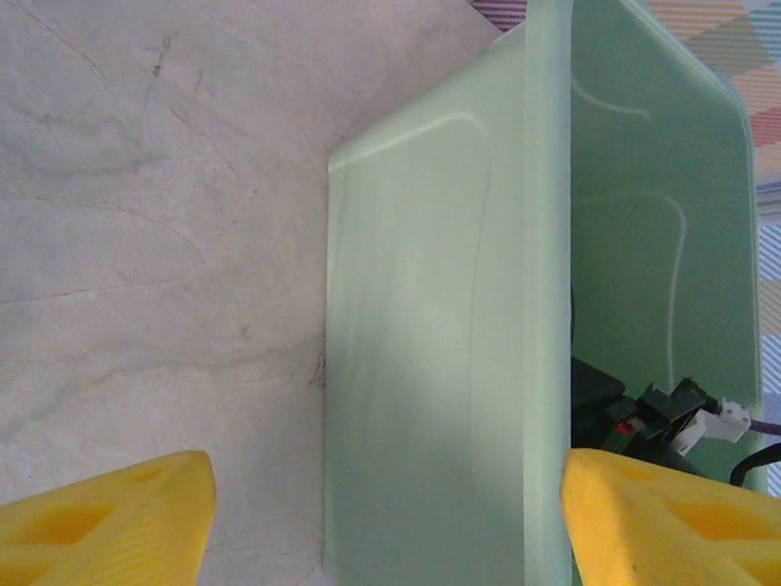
**Question:** the mint-green rectangular plastic bin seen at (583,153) less than 200 millimetres from the end effector fingertips
(1) Yes
(2) No
**Answer:** (2)

